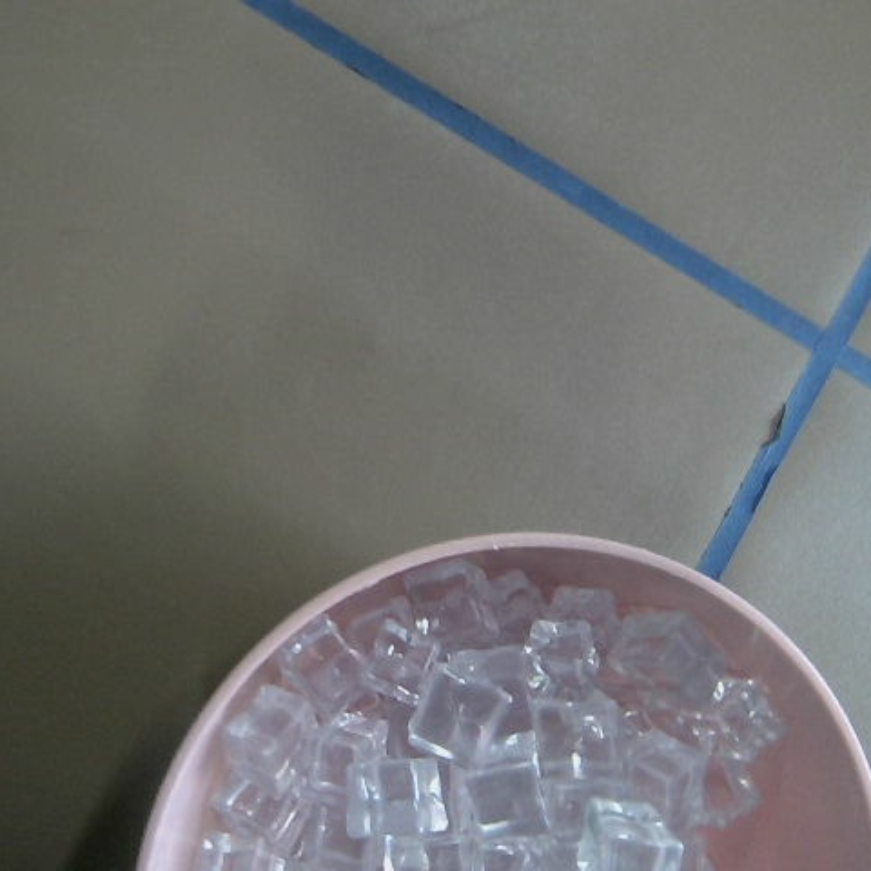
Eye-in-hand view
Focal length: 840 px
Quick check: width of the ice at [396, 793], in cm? 2.8 cm.
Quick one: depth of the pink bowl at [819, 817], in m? 0.242 m.
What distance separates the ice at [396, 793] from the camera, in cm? 24.6 cm.
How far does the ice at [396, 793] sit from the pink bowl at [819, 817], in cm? 12.2 cm.
